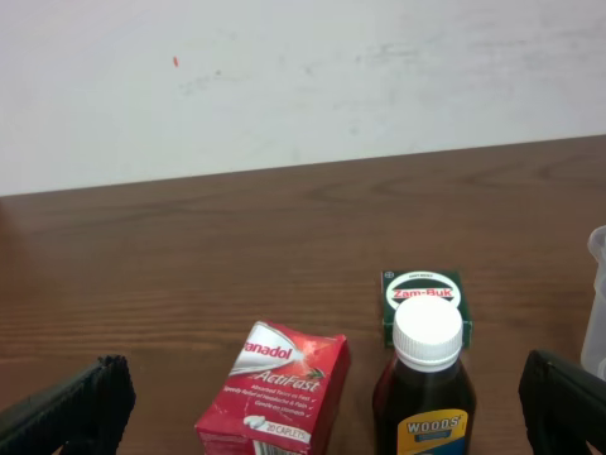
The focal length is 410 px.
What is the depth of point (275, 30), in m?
0.520
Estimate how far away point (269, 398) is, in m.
0.244
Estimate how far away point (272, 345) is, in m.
0.279
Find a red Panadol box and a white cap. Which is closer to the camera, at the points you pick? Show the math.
Red Panadol box: pixel (269, 416), depth ≈ 23.4 cm
White cap: pixel (427, 334), depth ≈ 17.5 cm
Comparison: 17.5 < 23.4
Answer: white cap
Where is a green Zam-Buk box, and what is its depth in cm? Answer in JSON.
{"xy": [404, 285], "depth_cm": 32.8}
